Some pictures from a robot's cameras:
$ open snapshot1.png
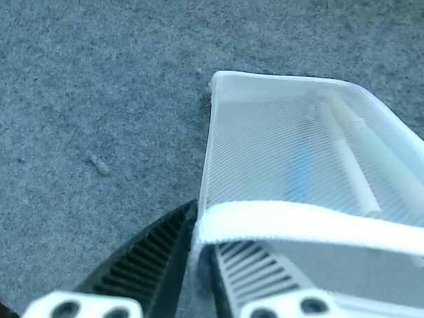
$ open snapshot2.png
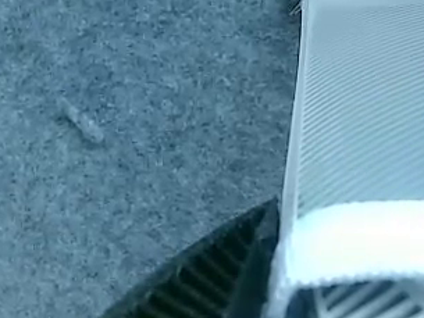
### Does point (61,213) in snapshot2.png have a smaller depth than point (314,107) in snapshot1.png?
No.

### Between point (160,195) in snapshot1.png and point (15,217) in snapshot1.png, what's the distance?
13.8 cm.

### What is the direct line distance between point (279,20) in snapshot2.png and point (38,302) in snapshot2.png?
16.6 cm.

